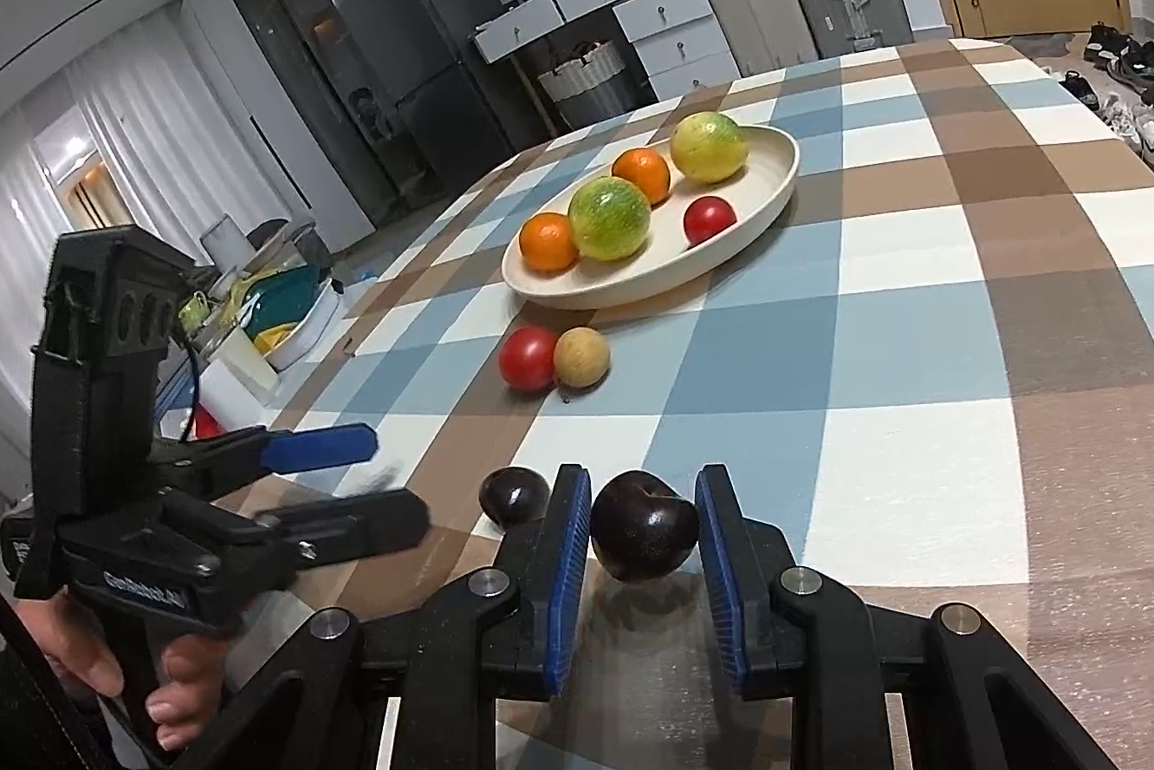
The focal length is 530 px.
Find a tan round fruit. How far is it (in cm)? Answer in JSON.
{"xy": [581, 357], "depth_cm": 23.0}
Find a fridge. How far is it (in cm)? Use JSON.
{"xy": [408, 48], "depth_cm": 196.2}
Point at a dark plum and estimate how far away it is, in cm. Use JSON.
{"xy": [644, 526], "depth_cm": 11.1}
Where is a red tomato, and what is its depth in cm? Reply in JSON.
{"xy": [527, 357], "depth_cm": 24.2}
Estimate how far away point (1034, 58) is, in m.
1.332
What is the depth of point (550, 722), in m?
0.129
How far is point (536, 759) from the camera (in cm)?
12.0
